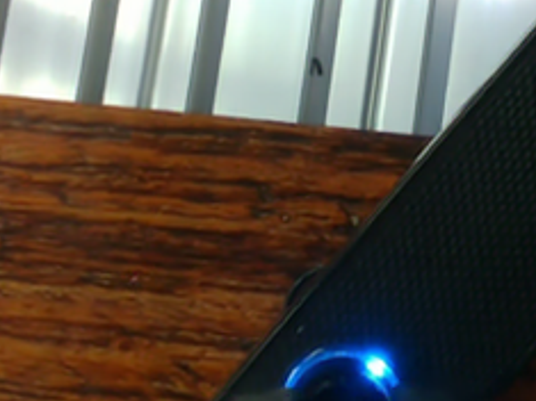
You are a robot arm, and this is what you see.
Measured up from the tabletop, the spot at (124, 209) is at 0.000 metres.
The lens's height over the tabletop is 0.343 metres.
